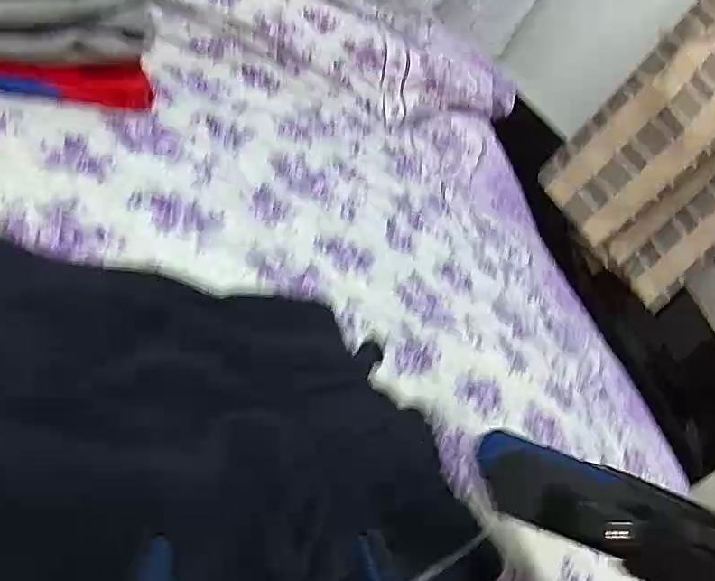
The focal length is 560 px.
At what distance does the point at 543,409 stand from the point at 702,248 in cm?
47.7

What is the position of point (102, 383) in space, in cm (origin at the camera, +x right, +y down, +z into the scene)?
(-9.2, 3.2, 18.5)

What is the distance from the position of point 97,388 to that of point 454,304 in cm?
37.3

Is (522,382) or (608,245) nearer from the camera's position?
(522,382)

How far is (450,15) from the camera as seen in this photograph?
35.45 inches

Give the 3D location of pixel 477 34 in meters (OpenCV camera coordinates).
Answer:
(0.236, -0.483, 0.949)

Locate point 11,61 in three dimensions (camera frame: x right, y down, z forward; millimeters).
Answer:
(-230, -178, 316)

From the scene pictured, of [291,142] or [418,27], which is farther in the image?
[418,27]

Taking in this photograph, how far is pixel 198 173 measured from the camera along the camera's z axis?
1.261 feet

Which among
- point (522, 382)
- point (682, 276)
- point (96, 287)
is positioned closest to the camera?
point (96, 287)

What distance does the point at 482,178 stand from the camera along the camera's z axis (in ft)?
2.80

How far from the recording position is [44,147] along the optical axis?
0.30m

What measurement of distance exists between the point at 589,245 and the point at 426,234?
0.39 m

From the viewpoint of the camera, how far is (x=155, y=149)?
37.4 centimetres

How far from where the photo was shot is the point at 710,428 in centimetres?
85.1

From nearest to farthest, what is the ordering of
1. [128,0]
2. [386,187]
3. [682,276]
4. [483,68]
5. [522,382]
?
[128,0], [522,382], [386,187], [682,276], [483,68]

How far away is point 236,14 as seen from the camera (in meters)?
0.60

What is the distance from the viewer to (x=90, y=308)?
0.20 m

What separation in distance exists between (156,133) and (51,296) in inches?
9.18

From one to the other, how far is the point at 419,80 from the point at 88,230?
2.046 ft

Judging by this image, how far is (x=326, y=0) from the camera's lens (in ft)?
2.32

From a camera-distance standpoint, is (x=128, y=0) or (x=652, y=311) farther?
(x=652, y=311)

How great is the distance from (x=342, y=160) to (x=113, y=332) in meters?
0.42
